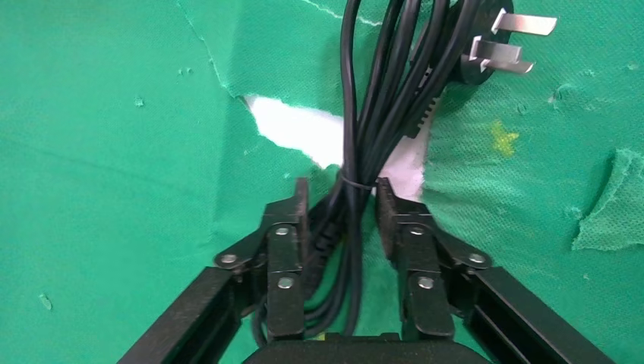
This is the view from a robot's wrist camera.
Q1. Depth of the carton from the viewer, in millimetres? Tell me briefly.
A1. The camera can't see the carton from here.

